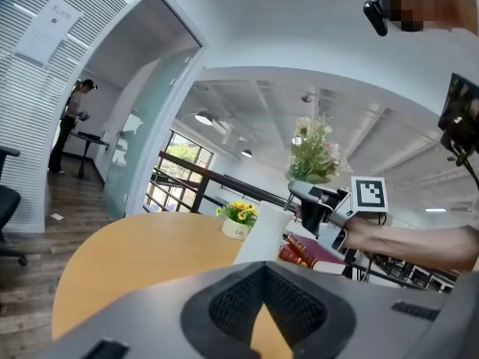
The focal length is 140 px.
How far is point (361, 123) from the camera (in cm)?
317.3
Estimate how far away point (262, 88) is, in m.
3.253
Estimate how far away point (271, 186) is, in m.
6.026
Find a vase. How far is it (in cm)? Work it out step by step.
Location: (262, 245)
Edge pixels: (250, 232), (279, 245)
Size in the image = √((279 − 250)² + (245 − 232)²) = 32 px
Actual size ≈ 6.5 cm
Distance = focal length × actual size / size in the image = 140 × 6.5 / 32 = 28.4 cm
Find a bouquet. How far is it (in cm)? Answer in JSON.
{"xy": [243, 212], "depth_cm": 59.6}
